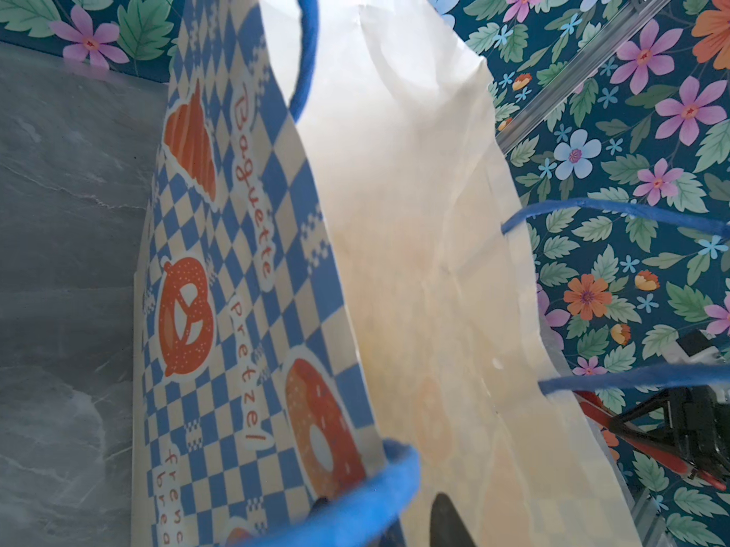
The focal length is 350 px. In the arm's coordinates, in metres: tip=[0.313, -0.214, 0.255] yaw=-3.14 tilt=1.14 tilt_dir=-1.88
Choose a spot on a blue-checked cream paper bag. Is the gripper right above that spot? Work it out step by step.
Blue-checked cream paper bag: pixel (255, 435)
Going straight down, the gripper lands at: (204, 545)
Offset right in the picture ≈ -0.027 m (measured parallel to the ground, though from here the point appears right of the landing spot)
Offset up in the picture ≈ 0.026 m
Picture right, in the arm's axes = (cos(yaw), sin(yaw)) = (cos(-3.14), sin(-3.14)) = (-1.000, -0.002)
Picture up, in the arm's axes = (-sin(yaw), cos(yaw)) = (0.002, -1.000)
Move = offset right × picture right + offset up × picture up = -0.027 × (-1.000, -0.002) + 0.026 × (0.002, -1.000) = (0.027, -0.026) m
Goal = tip + move = (0.313, -0.214) + (0.027, -0.026) = (0.340, -0.240) m
Length of the move = √(0.027² + (-0.026)²) = 0.037 m
Lined up (within 0.02 m)? 0.037 ≥ 0.02, so no
